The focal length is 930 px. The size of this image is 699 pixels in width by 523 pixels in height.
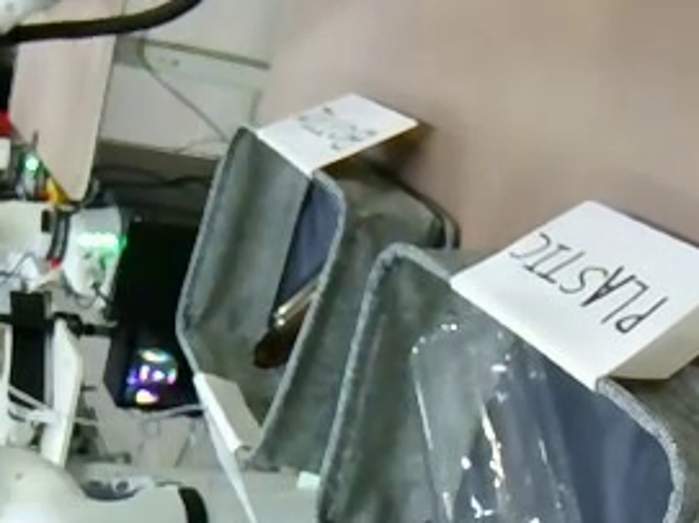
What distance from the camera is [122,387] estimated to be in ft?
7.295

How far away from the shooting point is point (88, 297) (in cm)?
197.6

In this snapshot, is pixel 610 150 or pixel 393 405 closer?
pixel 610 150

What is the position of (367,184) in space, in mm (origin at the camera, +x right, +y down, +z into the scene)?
(14, -58, 709)

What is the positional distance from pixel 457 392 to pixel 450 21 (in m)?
0.291

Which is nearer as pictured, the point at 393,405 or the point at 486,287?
the point at 486,287

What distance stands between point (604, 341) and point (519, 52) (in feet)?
0.945

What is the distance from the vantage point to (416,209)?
678mm

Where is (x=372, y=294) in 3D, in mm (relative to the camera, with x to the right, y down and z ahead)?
(15, 21, 592)

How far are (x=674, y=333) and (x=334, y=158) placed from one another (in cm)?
34.6

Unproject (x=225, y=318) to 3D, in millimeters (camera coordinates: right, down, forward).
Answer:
(-119, 54, 905)

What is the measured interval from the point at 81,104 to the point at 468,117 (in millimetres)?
1393

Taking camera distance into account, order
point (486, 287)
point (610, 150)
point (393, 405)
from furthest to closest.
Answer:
point (393, 405) > point (610, 150) > point (486, 287)

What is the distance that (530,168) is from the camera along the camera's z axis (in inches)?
24.56

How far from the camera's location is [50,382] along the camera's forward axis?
2.021 m

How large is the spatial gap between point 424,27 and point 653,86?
0.886ft

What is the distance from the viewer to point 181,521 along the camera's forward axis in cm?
89.1

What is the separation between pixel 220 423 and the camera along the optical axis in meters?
0.741

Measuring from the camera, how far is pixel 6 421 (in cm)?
204.7

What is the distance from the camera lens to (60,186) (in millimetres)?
1963

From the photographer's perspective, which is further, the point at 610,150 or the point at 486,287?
the point at 610,150

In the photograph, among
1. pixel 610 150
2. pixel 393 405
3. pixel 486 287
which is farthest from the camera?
pixel 393 405

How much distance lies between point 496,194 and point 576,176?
8.1cm
